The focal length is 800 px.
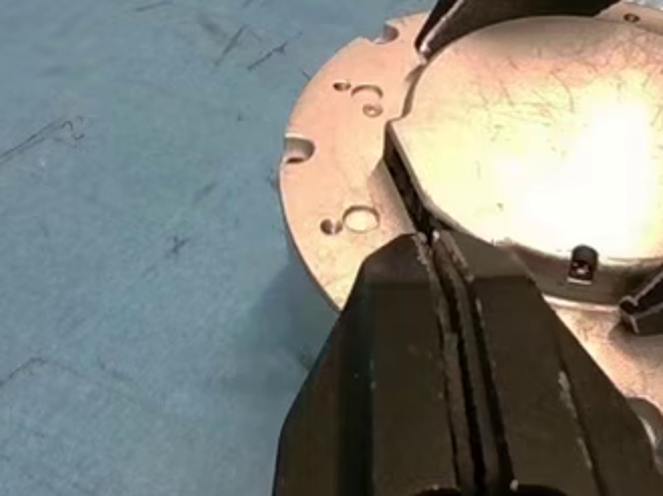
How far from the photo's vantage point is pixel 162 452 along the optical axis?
0.420ft

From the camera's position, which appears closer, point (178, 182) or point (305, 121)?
point (305, 121)

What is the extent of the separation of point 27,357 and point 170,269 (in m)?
0.03

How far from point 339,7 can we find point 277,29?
2.0 cm

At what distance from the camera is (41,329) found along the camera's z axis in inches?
5.69

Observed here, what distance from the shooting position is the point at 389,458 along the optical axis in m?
0.06

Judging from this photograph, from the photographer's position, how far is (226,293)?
0.15 m

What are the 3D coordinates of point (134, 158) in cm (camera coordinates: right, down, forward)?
(-4.3, -2.0, 17.5)

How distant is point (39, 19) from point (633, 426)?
19.7cm

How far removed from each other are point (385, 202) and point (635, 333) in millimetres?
39

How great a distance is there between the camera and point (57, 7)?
0.22 metres

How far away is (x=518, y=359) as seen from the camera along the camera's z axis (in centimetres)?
7.1

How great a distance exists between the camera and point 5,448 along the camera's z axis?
12.9 cm

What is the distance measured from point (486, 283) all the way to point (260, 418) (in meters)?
0.06

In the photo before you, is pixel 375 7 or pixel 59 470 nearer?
pixel 59 470

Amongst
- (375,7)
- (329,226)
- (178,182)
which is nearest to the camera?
(329,226)

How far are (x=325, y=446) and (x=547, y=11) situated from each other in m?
0.10

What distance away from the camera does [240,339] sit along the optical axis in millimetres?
142

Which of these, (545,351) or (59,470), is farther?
(59,470)

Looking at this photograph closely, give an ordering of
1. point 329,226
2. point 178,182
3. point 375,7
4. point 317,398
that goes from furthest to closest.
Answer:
point 375,7, point 178,182, point 329,226, point 317,398

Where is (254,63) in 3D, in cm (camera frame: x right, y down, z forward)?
(-1.9, -4.6, 19.8)

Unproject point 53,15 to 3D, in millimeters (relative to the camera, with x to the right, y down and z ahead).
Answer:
(-76, -64, 217)

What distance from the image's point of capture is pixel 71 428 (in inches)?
5.17
